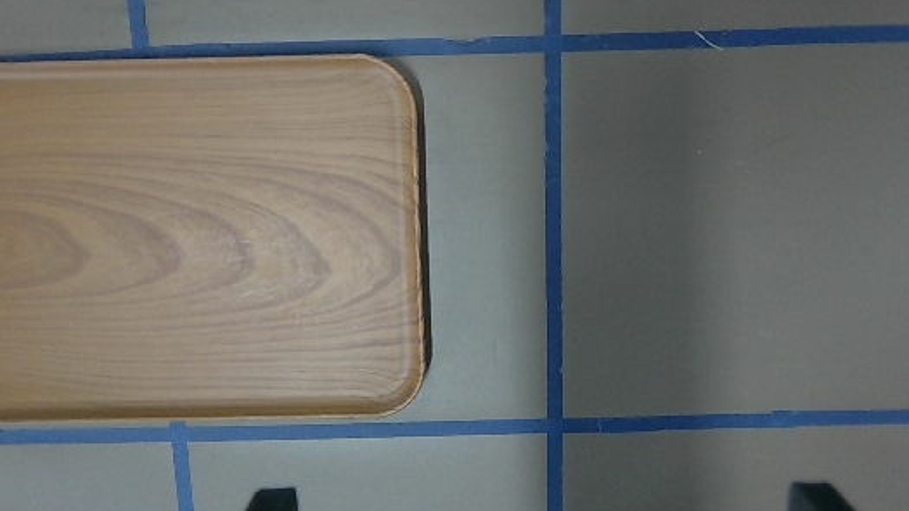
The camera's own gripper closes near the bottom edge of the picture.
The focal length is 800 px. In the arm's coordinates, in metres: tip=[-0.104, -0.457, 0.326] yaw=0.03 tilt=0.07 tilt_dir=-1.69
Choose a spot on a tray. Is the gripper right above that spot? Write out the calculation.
Tray: pixel (168, 232)
Spot straight below the gripper: (501, 215)
Gap right in the picture ≈ -0.204 m
Gap up in the picture ≈ -0.010 m
Picture right, in the arm's axes = (cos(yaw), sin(yaw)) = (cos(0.03), sin(0.03)) = (1.000, 0.030)
Picture up, in the arm's axes = (-sin(yaw), cos(yaw)) = (-0.030, 1.000)
Move = gap right × picture right + gap up × picture up = -0.204 × (1.000, 0.030) + (-0.010) × (-0.030, 1.000) = (-0.204, -0.016) m
Target = tip + move = (-0.104, -0.457) + (-0.204, -0.016) = (-0.308, -0.473) m
Length of the move = √((-0.204)² + (-0.016)²) = 0.205 m
Lined up (within 0.02 m)? 0.205 ≥ 0.02, so no
